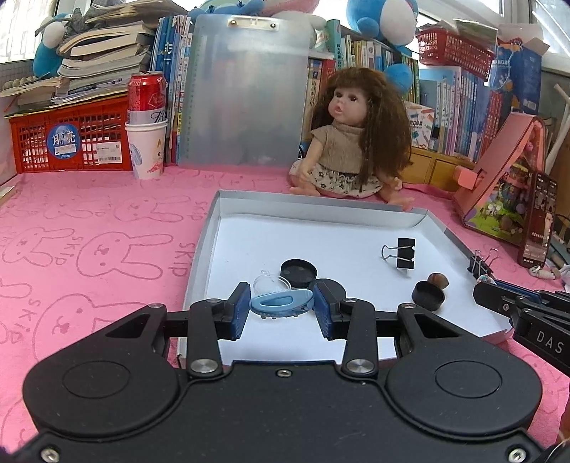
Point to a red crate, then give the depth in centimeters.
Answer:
(67, 139), 39.9 centimeters

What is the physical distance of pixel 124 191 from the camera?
1.199ft

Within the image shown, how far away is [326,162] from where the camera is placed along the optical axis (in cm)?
44.0

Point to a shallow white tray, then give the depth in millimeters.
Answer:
[356, 208], 344 millimeters

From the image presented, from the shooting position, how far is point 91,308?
170mm

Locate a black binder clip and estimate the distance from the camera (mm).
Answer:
(404, 253), 271 mm

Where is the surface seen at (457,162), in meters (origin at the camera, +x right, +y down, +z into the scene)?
(0.424, -0.152, 0.539)

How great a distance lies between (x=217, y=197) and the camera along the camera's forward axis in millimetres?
311

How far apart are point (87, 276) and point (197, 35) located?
44.6 centimetres

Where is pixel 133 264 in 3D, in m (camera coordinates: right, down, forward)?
(-0.146, 0.039, 0.227)

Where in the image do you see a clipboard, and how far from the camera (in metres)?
[245,92], 0.451 metres

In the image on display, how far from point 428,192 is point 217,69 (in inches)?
20.31

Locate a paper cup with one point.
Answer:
(147, 128)

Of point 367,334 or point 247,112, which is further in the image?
point 247,112

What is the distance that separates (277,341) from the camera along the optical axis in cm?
18.1

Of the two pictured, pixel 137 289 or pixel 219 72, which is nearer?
pixel 137 289

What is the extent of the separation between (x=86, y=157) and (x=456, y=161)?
83.6 cm

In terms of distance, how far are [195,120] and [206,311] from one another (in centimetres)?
44.9

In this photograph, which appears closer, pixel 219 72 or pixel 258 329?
pixel 258 329

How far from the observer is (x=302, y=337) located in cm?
18.6

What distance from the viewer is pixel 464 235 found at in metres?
0.39

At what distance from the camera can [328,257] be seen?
0.28 metres

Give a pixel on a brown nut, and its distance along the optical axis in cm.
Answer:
(438, 281), 24.0 cm
